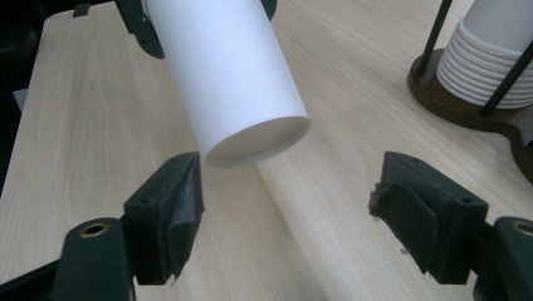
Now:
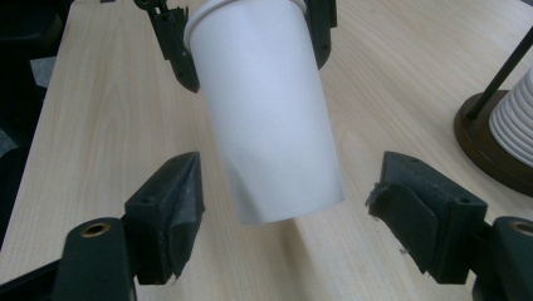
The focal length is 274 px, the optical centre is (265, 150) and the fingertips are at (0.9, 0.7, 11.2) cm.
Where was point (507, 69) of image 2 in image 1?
[439, 21]
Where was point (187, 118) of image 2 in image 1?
[164, 104]
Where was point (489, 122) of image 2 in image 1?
[436, 73]
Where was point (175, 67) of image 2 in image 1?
[138, 36]
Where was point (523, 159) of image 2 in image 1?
[467, 99]
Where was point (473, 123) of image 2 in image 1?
[423, 76]
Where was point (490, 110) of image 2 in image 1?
[436, 64]
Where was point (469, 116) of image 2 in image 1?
[418, 70]
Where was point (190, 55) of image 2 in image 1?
[150, 21]
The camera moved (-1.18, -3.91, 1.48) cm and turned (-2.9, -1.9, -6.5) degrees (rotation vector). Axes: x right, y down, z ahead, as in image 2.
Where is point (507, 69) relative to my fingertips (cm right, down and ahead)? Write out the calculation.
Match in image 1: (439, 21)
Lens distortion: small
Corrected for the turn = (439, 21) rotated by (2.9, 1.9, 6.5) degrees = (472, 23)
Disparity in y = 23 - 69 = -46 px
Pixels from centre = 23 - 150 = -127 px
Depth = (focal length * move down - pixels from centre * move ahead) / disparity = (274 * (-3.91) - (-127) * 1.48) / (-46) = (-1071.34 - (-187.96)) / (-46) = -883.38 / (-46) = 19.2 cm
Right of the camera = (x - centre x) * depth / focal length = (507 - 265) * 19.2 / 274 = 17.0 cm
Down from the camera = (y - centre y) * depth / focal length = (69 - 150) * 19.2 / 274 = -5.7 cm
From the fingertips = (right, down, depth) - fingertips = (17.0, -5.7, 19.2) - (0.9, 0.7, 11.2) = (16.1, -6.4, 8.0) cm
Between the fingers? no
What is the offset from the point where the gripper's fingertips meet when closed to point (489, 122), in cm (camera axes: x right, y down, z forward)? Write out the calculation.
Match in image 1: (436, 73)
Lens distortion: small
Corrected for the turn = (436, 73) rotated by (2.9, 1.9, 6.5) degrees = (460, 77)
Disparity in y = 77 - 122 = -45 px
Pixels from centre = 77 - 150 = -73 px
Depth = (focal length * move down - pixels from centre * move ahead) / disparity = (274 * (-3.91) - (-73) * 1.48) / (-45) = (-1071.34 - (-108.04)) / (-45) = -963.3 / (-45) = 21.4 cm
Right of the camera ≈ 17.7 cm
Down from the camera ≈ -2.2 cm
From the fingertips = (right, down, depth) - fingertips = (17.7, -2.2, 21.4) - (0.9, 0.7, 11.2) = (16.8, -2.9, 10.2) cm
Between the fingers? no
